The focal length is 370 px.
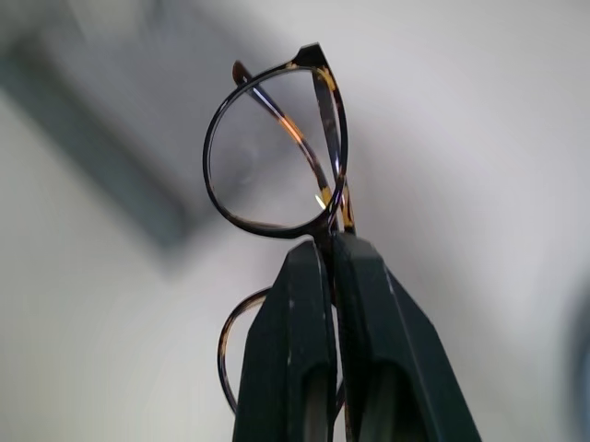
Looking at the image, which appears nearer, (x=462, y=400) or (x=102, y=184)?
(x=462, y=400)

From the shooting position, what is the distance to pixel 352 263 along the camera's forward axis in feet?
0.25

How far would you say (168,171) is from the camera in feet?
0.65

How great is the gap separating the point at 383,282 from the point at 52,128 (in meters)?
0.21

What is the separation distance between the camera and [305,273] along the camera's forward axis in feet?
0.24

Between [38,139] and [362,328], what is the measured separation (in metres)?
0.21

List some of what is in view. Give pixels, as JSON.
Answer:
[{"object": "thin wire-frame glasses", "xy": [277, 157]}]

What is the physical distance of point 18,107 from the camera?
203mm

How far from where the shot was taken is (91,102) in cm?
21.2

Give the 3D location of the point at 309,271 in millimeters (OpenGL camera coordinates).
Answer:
(4, -10, -76)

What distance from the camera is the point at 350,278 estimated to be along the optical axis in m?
0.07

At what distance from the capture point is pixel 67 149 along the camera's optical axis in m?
0.20

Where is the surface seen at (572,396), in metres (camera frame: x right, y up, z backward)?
(0.139, -0.087, -0.178)

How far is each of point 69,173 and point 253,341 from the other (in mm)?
175

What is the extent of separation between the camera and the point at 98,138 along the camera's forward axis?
0.20 metres

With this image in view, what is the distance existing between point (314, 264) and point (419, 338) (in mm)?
25
